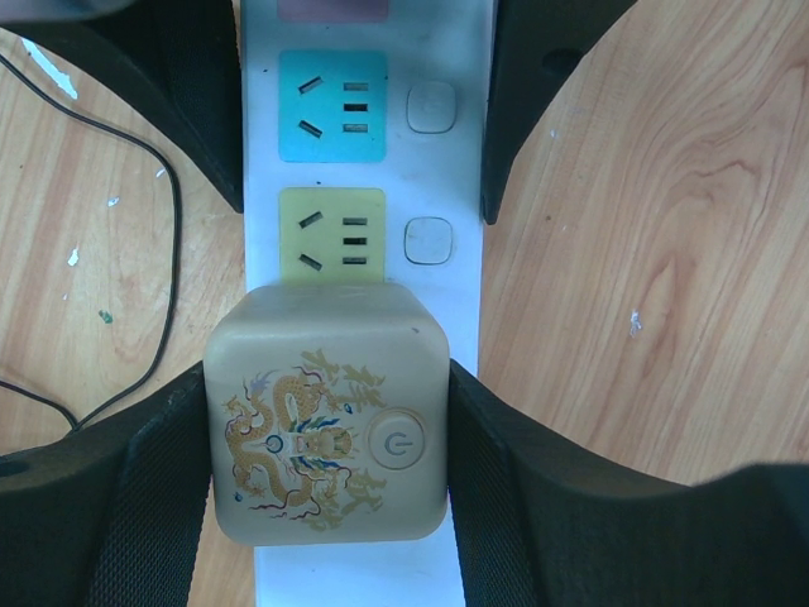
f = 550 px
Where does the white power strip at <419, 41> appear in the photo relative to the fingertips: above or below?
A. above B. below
A
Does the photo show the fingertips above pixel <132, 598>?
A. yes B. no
A
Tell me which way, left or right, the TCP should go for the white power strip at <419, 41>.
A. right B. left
A
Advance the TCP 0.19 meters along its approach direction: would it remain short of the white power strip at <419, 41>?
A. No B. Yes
A
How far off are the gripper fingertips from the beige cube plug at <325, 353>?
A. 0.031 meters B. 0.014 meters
A
